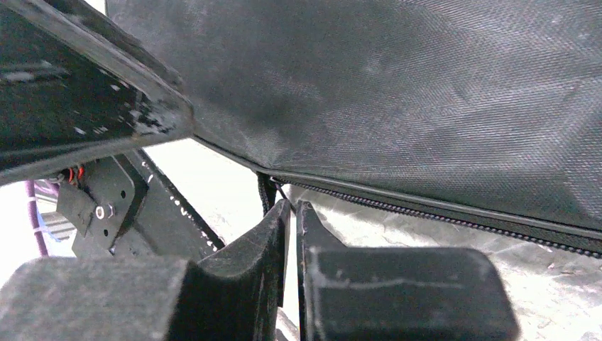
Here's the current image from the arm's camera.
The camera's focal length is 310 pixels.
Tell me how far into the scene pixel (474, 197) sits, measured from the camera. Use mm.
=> About 93 mm.
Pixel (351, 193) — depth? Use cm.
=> About 12.0 cm.
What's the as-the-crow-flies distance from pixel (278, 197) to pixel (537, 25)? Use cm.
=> About 12.5 cm.
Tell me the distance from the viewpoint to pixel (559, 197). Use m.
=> About 0.081 m.
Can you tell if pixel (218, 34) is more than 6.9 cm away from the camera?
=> Yes.
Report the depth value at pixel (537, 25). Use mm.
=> About 89 mm.
